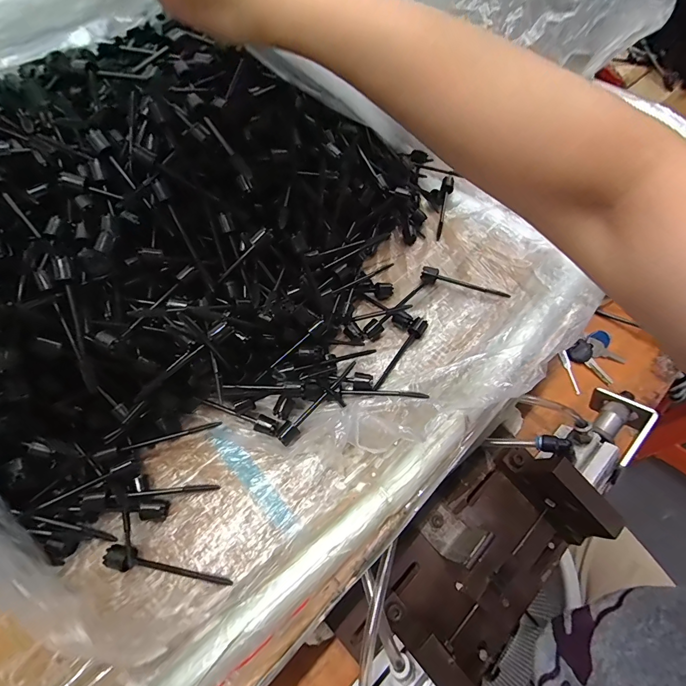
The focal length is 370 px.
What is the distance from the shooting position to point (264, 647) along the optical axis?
217 millimetres

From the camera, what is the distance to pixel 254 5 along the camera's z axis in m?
0.212

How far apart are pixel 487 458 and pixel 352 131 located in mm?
343

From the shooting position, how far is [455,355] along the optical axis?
0.329 m

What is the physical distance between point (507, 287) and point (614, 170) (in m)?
0.191

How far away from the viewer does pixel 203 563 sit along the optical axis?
0.247 meters

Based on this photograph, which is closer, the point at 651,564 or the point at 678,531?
the point at 651,564

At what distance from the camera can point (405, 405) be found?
0.281 m

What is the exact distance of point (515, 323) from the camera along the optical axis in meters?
0.329

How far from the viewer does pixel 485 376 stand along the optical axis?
29.5 cm

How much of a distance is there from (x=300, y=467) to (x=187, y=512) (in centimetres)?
8.7

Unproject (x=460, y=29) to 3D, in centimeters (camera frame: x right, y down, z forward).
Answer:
(6.0, -15.9, 19.2)

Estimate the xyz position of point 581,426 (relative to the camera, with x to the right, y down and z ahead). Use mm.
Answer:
(214, 76, 324)

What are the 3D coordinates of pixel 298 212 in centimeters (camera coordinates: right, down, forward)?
(-3.9, -11.6, 33.2)

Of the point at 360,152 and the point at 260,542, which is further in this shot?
the point at 360,152

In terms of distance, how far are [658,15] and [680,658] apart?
454 mm

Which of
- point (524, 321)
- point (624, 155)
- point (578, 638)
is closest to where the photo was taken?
point (624, 155)

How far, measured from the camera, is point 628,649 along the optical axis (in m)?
0.190

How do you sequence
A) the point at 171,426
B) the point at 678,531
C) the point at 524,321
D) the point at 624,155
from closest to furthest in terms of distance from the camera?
the point at 624,155 < the point at 171,426 < the point at 524,321 < the point at 678,531

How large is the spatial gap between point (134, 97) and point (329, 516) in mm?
335

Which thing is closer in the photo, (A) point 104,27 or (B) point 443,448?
(B) point 443,448

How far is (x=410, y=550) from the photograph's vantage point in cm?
32.7
